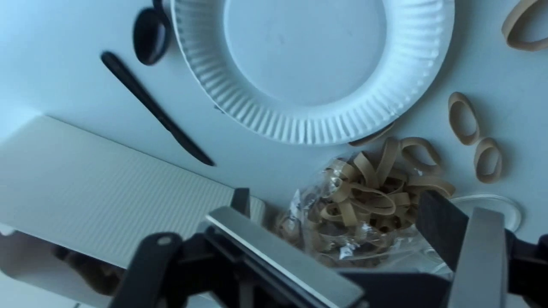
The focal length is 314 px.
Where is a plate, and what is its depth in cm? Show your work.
Pixel: (307, 51)
Endpoints: (192, 72), (437, 72)
Apparent span = 437 − 192 = 245 px
Actual span ≈ 21.6 cm
Distance from the camera = focal length × actual span ÷ apparent span = 314 × 21.6 ÷ 245 = 27.7 cm
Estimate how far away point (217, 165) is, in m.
0.443
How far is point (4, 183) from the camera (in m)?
0.368
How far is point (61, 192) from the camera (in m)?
0.384
